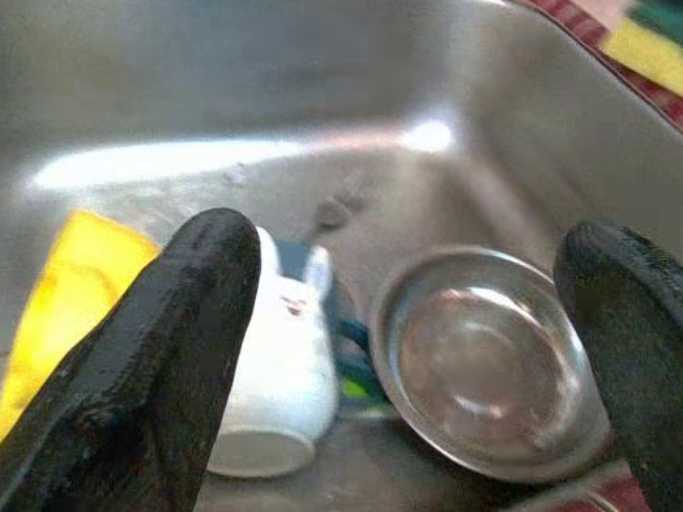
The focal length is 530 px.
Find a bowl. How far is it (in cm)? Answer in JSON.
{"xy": [486, 363], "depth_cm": 32.1}
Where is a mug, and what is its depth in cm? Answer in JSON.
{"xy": [276, 374], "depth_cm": 23.1}
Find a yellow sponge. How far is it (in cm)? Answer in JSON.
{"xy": [60, 295], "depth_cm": 18.5}
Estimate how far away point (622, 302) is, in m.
0.08
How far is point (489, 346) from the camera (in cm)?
32.9
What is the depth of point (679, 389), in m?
0.07
